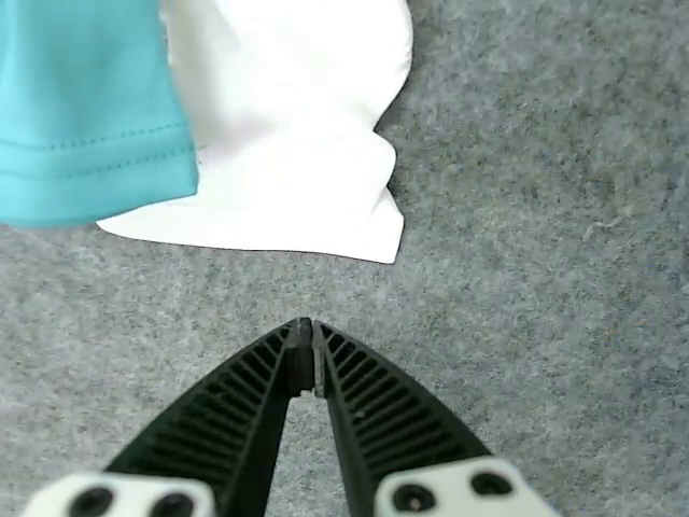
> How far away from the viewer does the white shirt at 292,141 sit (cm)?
16.5 centimeters
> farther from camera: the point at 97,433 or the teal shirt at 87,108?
the point at 97,433
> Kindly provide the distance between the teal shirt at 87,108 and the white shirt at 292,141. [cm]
6.6 centimeters
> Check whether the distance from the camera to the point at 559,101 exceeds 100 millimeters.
yes
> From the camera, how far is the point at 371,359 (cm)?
11.0 centimeters
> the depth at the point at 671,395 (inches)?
8.4 inches
